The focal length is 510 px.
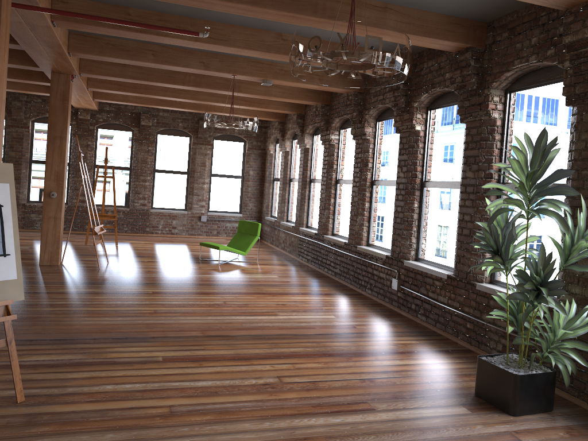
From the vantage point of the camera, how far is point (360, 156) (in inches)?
320

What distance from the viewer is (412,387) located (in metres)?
4.10

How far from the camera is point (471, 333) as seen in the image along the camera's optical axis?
5.28 meters

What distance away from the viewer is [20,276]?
11.4 ft

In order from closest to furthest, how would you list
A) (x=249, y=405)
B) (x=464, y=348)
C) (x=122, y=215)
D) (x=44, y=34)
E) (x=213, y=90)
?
1. (x=249, y=405)
2. (x=464, y=348)
3. (x=44, y=34)
4. (x=213, y=90)
5. (x=122, y=215)

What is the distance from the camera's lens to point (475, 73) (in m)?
5.29

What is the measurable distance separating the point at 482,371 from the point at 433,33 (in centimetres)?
321

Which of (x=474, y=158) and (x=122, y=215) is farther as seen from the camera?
(x=122, y=215)

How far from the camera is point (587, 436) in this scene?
3451 millimetres

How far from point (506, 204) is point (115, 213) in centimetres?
915

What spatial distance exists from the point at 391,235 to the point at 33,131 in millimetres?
9605

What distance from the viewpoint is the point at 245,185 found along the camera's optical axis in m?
14.0

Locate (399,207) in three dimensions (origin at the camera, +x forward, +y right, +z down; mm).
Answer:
(6865, 1422, 143)

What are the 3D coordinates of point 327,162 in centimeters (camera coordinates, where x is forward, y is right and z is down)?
(953, 63, -64)

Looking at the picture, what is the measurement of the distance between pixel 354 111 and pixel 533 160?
15.2 ft

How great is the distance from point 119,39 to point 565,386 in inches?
257

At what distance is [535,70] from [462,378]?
2.94 metres

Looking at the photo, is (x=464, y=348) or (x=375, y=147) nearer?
(x=464, y=348)

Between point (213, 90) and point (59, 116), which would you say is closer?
point (59, 116)

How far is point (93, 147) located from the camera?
42.1 feet

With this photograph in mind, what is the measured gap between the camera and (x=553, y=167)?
464cm

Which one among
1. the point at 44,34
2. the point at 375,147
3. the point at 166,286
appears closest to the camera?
the point at 44,34

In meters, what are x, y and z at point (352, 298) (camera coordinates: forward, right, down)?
(7.34, 0.84, 1.46)
